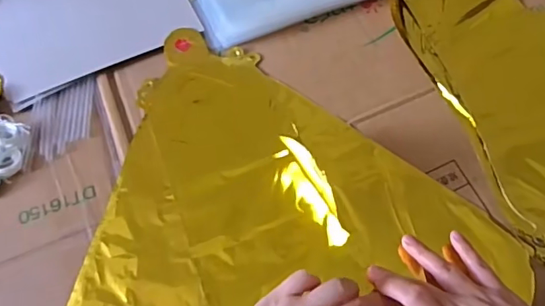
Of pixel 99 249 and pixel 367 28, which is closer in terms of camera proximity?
pixel 99 249

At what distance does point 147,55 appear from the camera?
554 millimetres

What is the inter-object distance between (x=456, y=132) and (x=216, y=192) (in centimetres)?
23.0

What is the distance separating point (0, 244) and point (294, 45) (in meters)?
0.32

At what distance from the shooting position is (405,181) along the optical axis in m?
0.46

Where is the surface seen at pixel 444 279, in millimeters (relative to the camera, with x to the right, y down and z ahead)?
(133, 99, 393)

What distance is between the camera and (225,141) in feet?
1.63

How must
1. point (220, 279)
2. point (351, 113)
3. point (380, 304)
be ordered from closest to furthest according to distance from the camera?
point (380, 304) → point (220, 279) → point (351, 113)

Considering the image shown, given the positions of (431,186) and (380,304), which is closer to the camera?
(380,304)

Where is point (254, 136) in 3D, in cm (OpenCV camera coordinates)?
(-1.6, -1.6, 49.7)

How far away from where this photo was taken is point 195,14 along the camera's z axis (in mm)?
575

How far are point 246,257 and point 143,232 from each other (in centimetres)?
9.0

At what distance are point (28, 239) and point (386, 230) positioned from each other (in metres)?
0.30

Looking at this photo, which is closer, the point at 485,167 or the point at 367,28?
the point at 485,167

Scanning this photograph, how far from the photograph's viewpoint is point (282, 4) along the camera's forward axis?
0.56m

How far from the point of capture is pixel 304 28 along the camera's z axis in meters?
0.56

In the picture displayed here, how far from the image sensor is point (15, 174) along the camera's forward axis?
0.50 metres

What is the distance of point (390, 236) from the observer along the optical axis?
17.33 inches

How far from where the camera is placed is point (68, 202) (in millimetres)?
486

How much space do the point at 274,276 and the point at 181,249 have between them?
0.08 m

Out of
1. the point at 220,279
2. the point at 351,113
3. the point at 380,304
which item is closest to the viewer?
the point at 380,304

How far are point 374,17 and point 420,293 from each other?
12.04 inches

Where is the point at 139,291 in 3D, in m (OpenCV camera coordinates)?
(-0.104, 0.110, 0.441)
